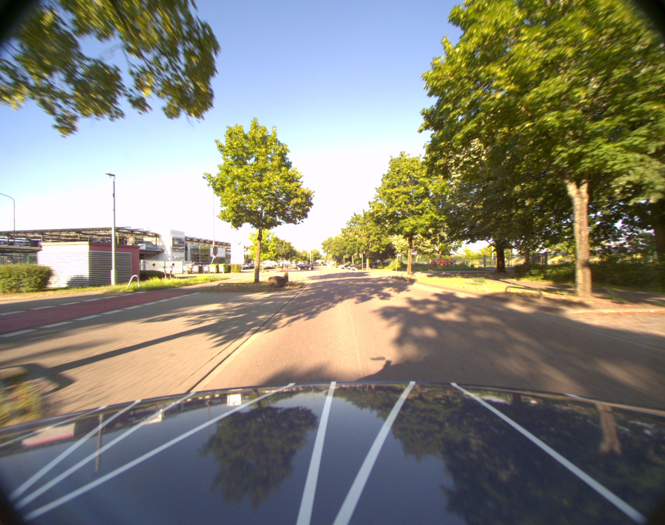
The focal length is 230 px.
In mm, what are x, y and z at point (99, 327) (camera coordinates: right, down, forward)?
(-5916, 1575, 5900)

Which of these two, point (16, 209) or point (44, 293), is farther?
point (16, 209)

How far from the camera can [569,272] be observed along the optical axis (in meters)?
12.7

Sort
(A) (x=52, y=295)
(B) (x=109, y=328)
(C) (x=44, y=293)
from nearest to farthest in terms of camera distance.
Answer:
1. (B) (x=109, y=328)
2. (A) (x=52, y=295)
3. (C) (x=44, y=293)

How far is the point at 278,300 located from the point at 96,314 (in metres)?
5.88

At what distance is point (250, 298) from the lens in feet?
35.8

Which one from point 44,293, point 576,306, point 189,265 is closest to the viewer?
point 576,306

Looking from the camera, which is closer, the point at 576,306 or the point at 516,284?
the point at 576,306

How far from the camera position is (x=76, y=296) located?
1130cm

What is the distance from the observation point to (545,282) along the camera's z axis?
562 inches

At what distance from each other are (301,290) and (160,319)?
26.2 ft

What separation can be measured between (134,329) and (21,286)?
13650 millimetres

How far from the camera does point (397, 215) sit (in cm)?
2465

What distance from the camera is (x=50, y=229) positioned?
4425 cm

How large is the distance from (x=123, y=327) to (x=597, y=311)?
508 inches

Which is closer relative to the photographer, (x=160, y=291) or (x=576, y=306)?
(x=576, y=306)

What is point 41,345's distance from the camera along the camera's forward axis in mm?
4637

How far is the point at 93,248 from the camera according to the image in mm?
15624

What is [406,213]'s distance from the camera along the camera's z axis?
914 inches

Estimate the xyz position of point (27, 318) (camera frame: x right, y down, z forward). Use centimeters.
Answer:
(-876, 154, 669)

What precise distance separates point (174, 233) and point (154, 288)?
48.8 m

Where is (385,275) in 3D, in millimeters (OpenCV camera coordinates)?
(6368, 1280, 28636)

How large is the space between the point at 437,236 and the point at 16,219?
70.9m
